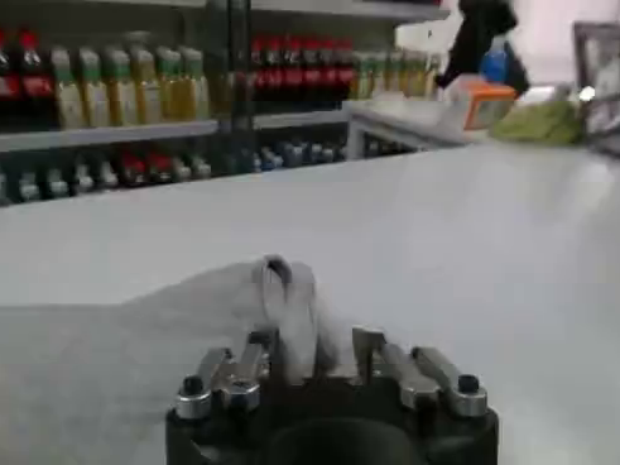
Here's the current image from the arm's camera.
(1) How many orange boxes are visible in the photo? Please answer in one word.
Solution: One
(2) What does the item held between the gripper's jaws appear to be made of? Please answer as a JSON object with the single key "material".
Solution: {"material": "fabric"}
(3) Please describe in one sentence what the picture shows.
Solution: A robotic gripper holds a grey cloth over a white surface, with shelves of bottled drinks in the background.
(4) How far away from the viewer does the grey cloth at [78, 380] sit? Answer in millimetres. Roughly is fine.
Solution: 231 millimetres
